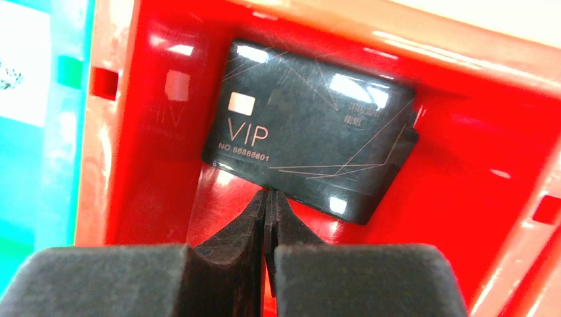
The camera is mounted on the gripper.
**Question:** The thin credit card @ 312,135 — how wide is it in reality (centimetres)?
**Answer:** ~9.0 cm

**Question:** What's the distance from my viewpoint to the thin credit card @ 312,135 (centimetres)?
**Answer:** ~13.3 cm

